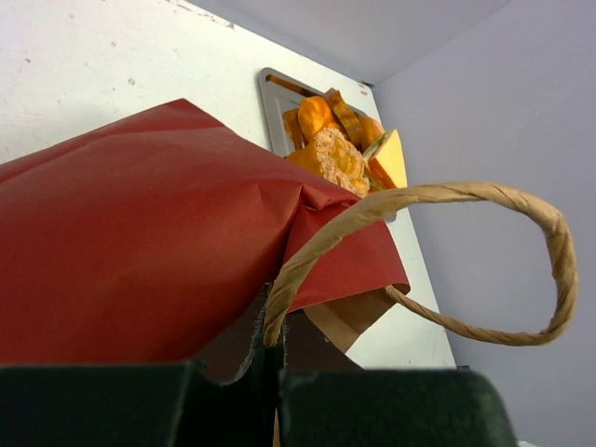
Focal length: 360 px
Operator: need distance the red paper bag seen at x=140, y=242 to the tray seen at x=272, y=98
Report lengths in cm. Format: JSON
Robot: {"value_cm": 49.5}
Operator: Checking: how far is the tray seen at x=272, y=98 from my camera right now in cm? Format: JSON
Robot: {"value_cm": 59.5}
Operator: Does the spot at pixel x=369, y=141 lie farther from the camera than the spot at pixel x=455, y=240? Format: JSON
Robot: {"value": false}
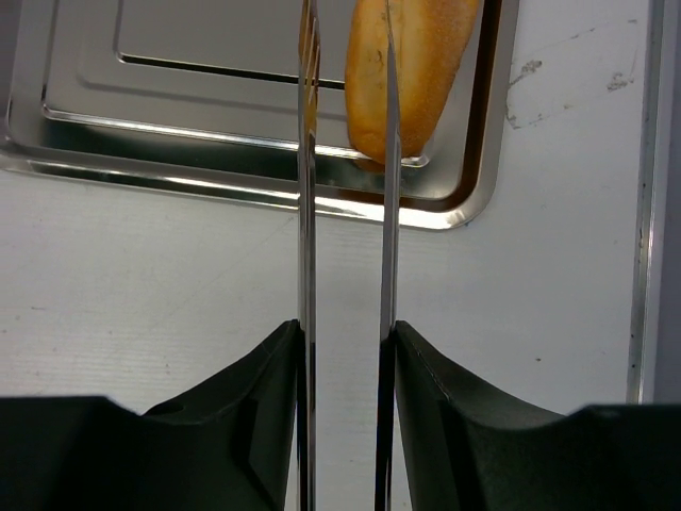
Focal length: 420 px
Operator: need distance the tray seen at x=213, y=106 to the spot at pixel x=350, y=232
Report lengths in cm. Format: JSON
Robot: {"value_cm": 12.3}
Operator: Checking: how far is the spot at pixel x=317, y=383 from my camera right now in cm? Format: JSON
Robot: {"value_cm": 27.5}
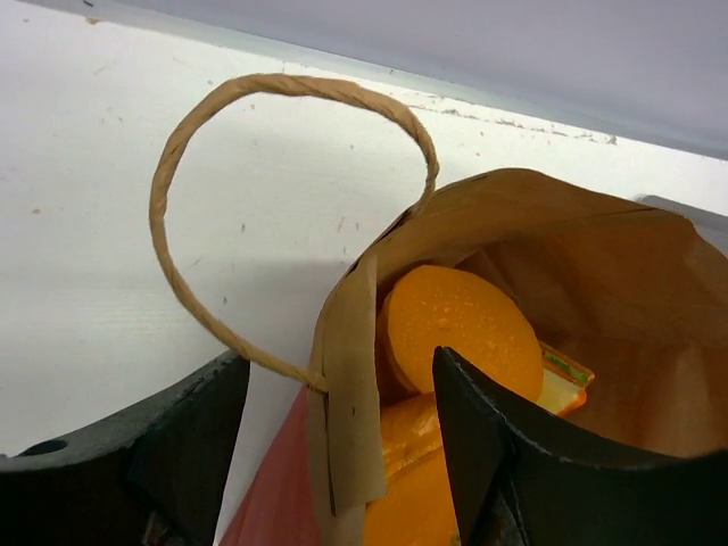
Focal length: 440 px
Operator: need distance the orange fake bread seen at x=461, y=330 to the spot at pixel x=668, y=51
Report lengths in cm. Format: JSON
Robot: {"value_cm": 39.4}
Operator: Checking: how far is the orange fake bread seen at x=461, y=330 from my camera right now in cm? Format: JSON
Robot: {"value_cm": 26.7}
